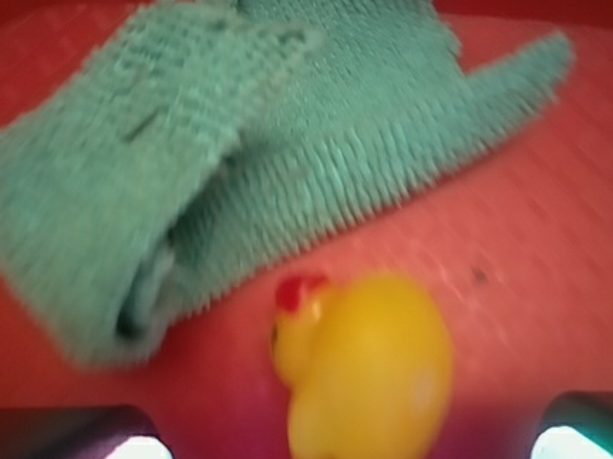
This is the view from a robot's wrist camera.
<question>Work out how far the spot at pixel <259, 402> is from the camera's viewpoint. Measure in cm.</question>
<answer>8.8 cm</answer>
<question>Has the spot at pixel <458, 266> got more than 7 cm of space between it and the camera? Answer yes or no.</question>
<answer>Yes</answer>
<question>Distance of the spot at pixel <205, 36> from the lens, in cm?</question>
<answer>6.8 cm</answer>
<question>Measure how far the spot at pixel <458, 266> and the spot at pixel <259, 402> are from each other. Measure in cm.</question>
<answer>4.7 cm</answer>
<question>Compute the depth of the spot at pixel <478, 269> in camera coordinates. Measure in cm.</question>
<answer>9.1 cm</answer>
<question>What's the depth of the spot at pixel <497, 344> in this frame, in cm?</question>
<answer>8.8 cm</answer>
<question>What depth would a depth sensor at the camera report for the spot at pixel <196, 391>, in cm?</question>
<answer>8.9 cm</answer>
